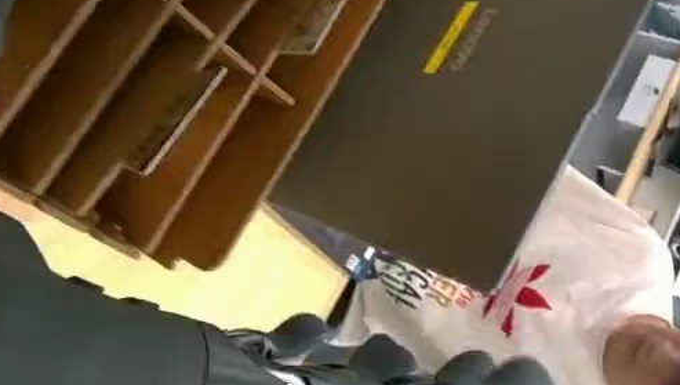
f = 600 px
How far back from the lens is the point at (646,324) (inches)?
About 31.4 inches from the camera.

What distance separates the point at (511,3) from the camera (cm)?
44.9 centimeters from the camera.

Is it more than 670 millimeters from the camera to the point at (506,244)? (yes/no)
No

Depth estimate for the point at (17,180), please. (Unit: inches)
Estimated at 10.0 inches.

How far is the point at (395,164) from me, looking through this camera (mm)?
432 millimeters or so.

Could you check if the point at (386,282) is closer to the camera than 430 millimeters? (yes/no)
No

